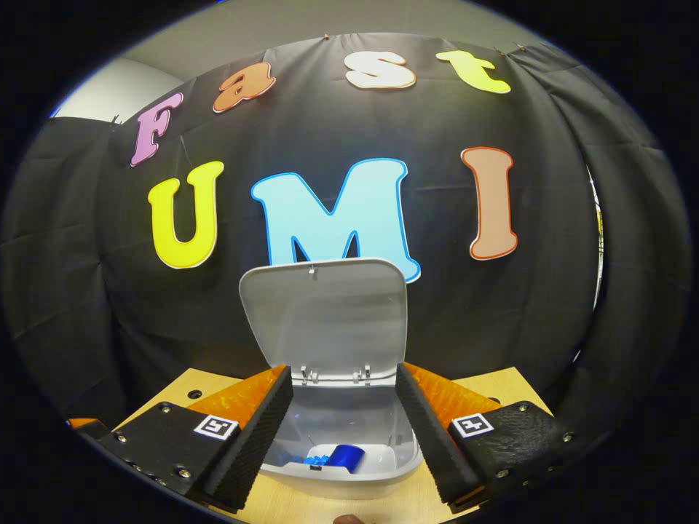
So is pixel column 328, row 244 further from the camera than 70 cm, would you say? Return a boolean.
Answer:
False
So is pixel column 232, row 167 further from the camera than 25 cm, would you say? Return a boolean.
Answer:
True
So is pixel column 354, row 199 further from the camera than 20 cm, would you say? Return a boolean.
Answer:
True
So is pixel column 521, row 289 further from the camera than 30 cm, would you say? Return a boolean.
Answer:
True
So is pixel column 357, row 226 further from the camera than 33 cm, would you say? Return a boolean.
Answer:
True
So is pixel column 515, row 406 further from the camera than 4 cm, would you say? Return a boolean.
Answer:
True
